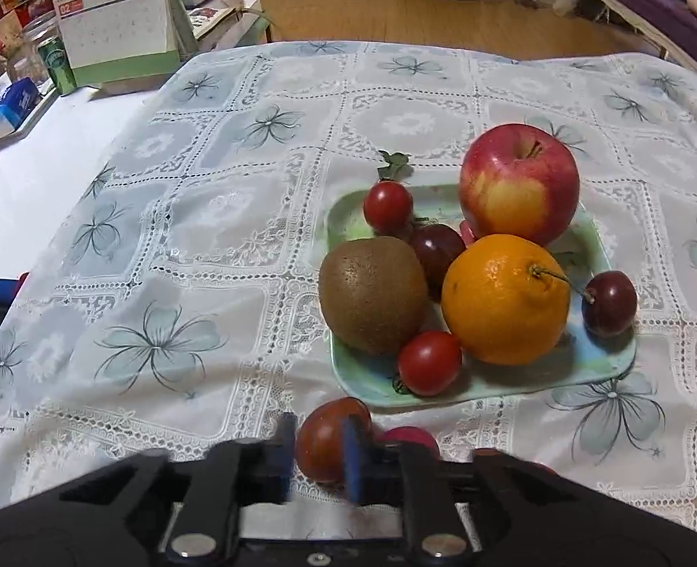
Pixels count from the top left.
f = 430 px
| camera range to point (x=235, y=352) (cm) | 23.0 |
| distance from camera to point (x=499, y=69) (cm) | 44.3 |
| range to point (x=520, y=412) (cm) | 20.6 |
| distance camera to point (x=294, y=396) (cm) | 21.9 |
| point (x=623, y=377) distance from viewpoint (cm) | 21.1 |
